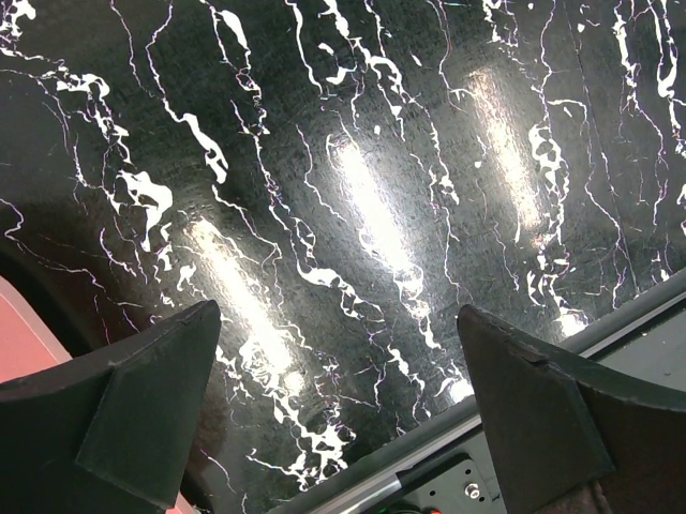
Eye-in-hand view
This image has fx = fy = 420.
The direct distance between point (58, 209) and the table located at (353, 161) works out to two hundred twelve millimetres.
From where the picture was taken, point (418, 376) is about three hundred seventy-eight millimetres away.
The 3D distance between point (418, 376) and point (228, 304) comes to one hundred eighty millimetres.
